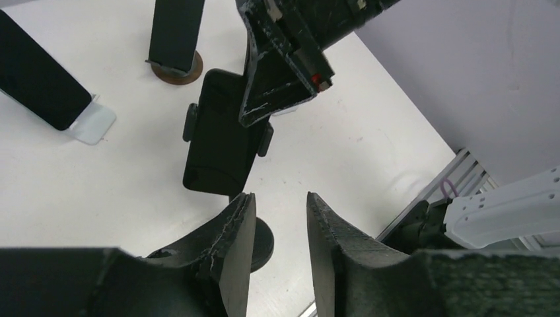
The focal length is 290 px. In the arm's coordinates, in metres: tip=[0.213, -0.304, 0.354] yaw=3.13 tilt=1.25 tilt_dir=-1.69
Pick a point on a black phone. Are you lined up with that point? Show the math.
Black phone: at (226, 143)
Spot straight below the gripper: (217, 244)
Error right in the image: about -0.016 m (measured parallel to the ground, though from here the point appears right of the landing spot)
Error up in the image: about 0.089 m
Image right, in the arm's axes = (cos(yaw), sin(yaw)) = (cos(3.13), sin(3.13)) = (-1.000, 0.012)
Image up, in the arm's axes = (-sin(yaw), cos(yaw)) = (-0.012, -1.000)
Move = error right * image right + error up * image up = -0.016 * (-1.000, 0.012) + 0.089 * (-0.012, -1.000) = (0.015, -0.089) m
Goal = tip + move = (0.213, -0.304) + (0.015, -0.089) = (0.228, -0.393) m
Length of the move = sqrt(0.015^2 + (-0.089)^2) = 0.090 m
Lined up (within 0.02 m)? 0.090 >= 0.02, so no
